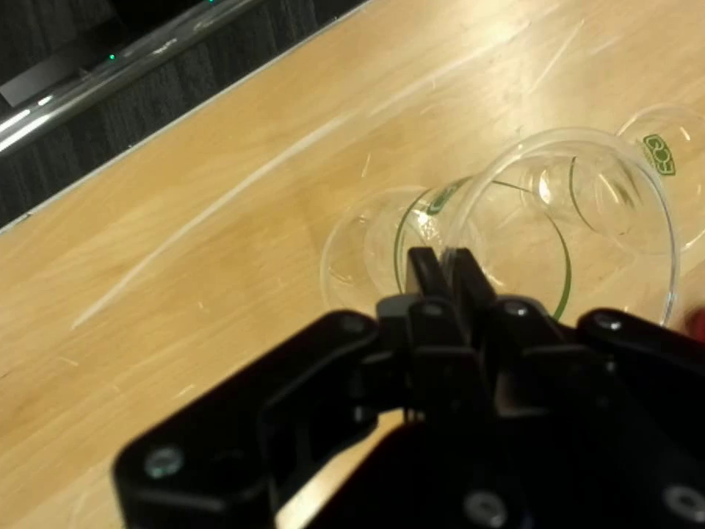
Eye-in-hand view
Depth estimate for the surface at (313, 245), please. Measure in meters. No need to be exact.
Its depth is about 0.39 m.
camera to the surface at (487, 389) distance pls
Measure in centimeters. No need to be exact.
The camera is 9 cm from the surface at (487, 389).
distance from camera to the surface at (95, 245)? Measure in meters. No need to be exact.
0.36 m.
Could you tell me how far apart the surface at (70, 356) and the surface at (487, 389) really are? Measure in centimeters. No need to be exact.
Looks like 35 cm.
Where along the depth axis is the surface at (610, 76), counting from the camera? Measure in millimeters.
Roughly 439 mm.
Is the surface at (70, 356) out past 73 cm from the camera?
no
